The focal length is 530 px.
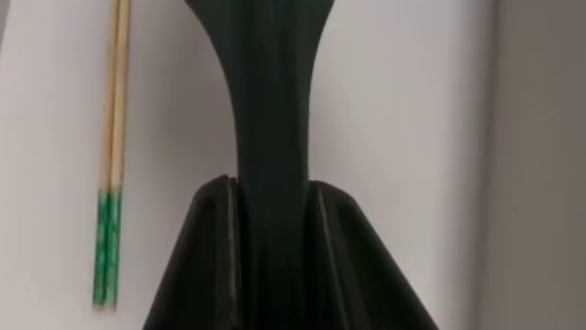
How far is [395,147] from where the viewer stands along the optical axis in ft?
1.140

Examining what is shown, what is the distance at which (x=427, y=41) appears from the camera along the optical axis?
1.209 feet

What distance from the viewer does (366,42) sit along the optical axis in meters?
0.365

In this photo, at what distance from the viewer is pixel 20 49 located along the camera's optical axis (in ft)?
1.104

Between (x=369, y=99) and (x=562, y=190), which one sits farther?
(x=369, y=99)

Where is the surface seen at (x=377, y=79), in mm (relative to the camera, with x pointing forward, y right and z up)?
(358, 54, 55)

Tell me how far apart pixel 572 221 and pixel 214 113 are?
20.8cm

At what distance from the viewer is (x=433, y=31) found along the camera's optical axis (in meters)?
0.371

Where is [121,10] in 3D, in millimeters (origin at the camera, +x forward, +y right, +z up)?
(350, -115, 103)

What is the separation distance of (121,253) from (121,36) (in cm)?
14.3

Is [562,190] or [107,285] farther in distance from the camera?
[107,285]

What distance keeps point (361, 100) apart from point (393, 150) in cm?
3.9

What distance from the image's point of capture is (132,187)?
326 mm

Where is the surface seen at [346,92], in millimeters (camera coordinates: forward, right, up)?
(354, 34, 47)

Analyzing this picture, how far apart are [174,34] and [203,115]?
0.060 metres

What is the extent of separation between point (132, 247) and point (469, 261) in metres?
0.204

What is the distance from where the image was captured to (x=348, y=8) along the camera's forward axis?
1.213 feet

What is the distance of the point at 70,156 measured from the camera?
12.83 inches

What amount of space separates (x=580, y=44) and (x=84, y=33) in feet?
0.930

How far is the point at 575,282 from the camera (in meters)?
0.227
